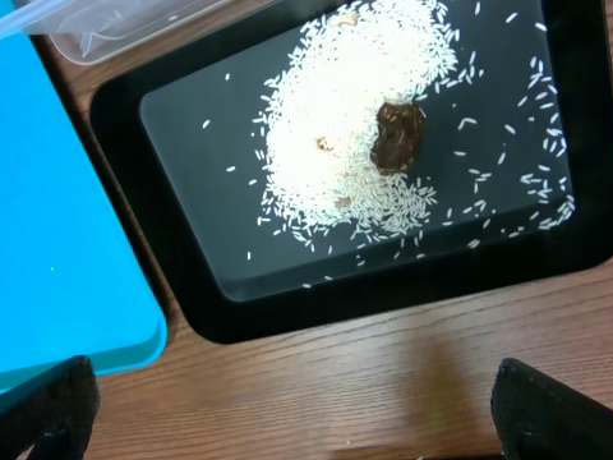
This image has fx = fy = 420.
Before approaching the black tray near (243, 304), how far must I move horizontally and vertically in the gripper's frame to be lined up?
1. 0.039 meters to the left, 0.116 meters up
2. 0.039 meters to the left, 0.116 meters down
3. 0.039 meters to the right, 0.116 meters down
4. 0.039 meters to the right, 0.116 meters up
2
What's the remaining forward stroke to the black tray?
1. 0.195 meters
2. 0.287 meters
1
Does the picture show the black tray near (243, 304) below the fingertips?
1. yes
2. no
2
